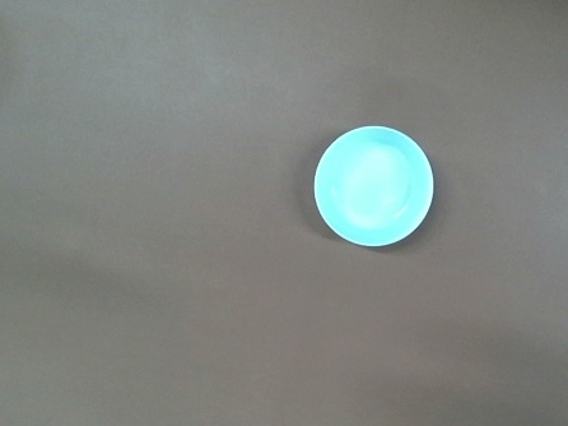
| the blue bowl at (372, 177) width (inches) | 5 |
